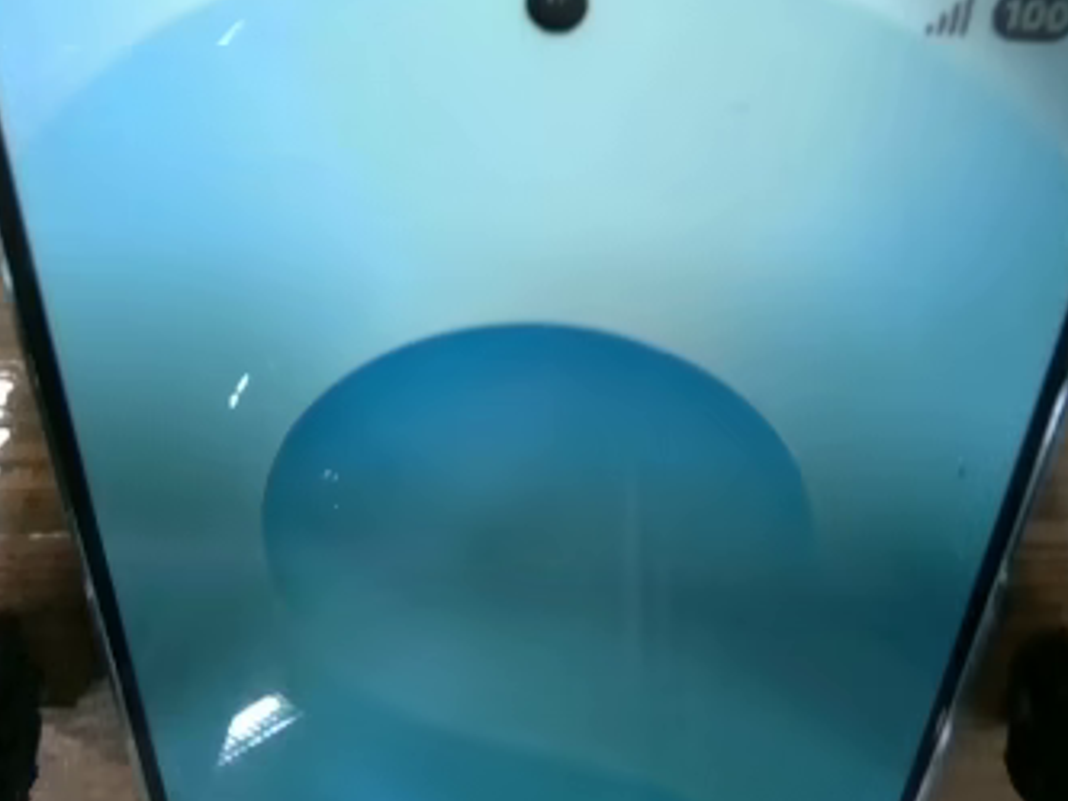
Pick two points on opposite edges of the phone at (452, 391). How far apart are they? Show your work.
True span: about 7.3 cm
Edge pixels: (38, 377), (1060, 413)
Apparent span = sqrt((1060 - 38)^2 + (413 - 377)^2) = 1023 px
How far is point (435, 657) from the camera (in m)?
0.09
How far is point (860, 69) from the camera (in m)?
0.06
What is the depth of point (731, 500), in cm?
7.8
